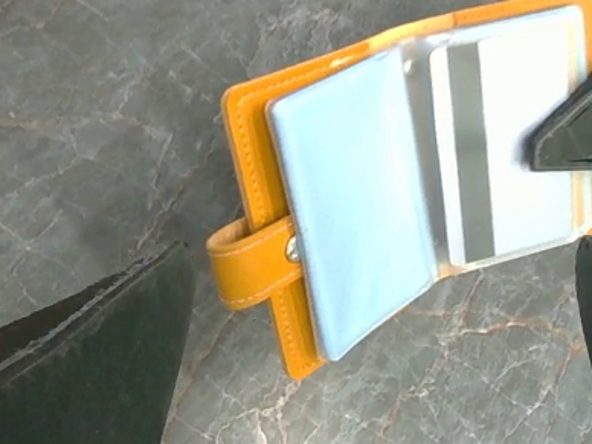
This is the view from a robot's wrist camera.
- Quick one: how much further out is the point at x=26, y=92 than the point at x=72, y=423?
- Roughly 18.9 cm.
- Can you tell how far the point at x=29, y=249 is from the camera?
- Roughly 27.1 cm.
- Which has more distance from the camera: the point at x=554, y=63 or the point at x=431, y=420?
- The point at x=431, y=420.
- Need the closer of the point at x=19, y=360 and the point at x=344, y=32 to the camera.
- The point at x=19, y=360.
